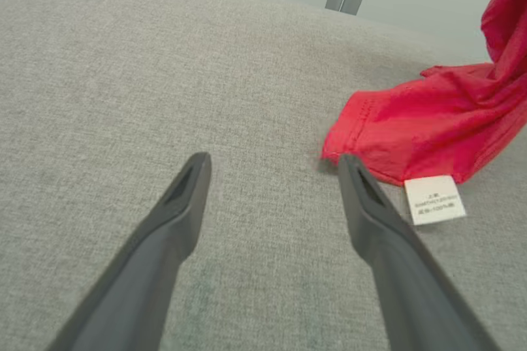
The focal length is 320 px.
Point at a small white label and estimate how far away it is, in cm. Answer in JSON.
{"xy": [435, 201], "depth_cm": 17.7}
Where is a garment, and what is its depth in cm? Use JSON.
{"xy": [403, 116], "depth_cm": 20.6}
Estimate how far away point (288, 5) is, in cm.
37.1
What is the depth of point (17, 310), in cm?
11.8
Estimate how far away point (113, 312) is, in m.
0.059
